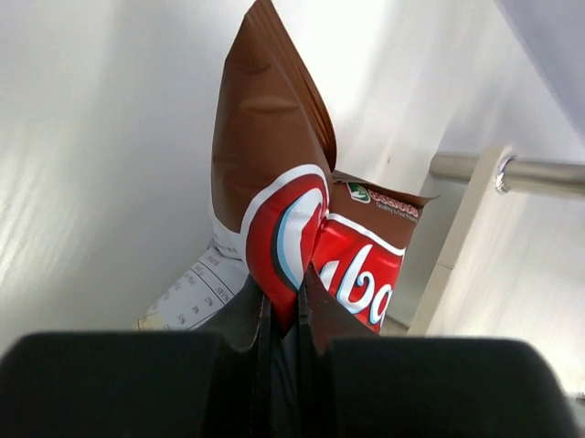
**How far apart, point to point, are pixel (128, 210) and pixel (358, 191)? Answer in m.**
That's roughly 0.13 m.

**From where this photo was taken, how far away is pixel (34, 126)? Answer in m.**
0.17 m from the camera.

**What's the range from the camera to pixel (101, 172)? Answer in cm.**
The depth is 19 cm.

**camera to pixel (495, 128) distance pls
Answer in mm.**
About 377 mm from the camera.

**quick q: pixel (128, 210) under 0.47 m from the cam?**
yes

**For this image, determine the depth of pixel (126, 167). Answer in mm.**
Roughly 195 mm.

